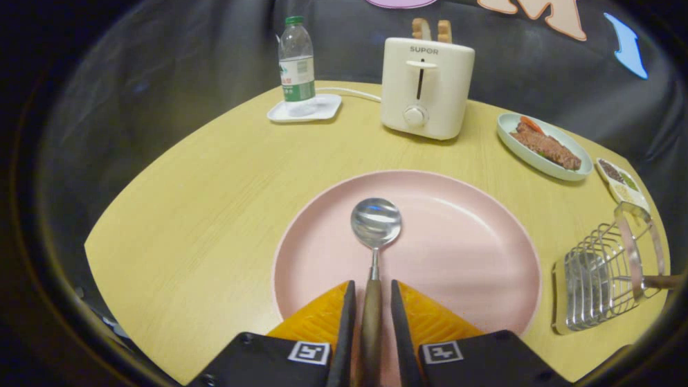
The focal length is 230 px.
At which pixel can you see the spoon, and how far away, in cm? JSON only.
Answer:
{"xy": [372, 262], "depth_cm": 16.4}

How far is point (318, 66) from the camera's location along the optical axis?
0.665m

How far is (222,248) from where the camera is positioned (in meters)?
0.205

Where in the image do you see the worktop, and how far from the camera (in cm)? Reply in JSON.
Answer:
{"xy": [208, 200], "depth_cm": 26.0}

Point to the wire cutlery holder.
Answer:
(599, 280)

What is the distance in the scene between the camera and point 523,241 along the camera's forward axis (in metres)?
0.143

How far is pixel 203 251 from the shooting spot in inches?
7.99

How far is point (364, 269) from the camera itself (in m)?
0.171

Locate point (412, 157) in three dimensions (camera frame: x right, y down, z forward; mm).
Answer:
(89, -55, 288)

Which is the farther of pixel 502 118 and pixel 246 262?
pixel 502 118

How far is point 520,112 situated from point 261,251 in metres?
0.725

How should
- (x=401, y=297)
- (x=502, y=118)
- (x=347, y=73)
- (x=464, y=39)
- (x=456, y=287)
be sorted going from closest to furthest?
(x=401, y=297) < (x=456, y=287) < (x=502, y=118) < (x=464, y=39) < (x=347, y=73)

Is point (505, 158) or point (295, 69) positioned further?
point (295, 69)

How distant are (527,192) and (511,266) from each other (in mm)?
141

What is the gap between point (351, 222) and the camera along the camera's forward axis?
201 millimetres

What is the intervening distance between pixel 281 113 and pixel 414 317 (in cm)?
45.1

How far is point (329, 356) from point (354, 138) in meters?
0.316

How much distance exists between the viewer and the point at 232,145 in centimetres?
35.8

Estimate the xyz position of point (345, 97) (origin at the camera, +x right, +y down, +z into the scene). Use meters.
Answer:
(-0.003, -0.253, 0.479)

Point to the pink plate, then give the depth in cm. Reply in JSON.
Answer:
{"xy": [471, 248], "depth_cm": 17.0}

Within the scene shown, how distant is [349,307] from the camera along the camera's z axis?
11.1 cm
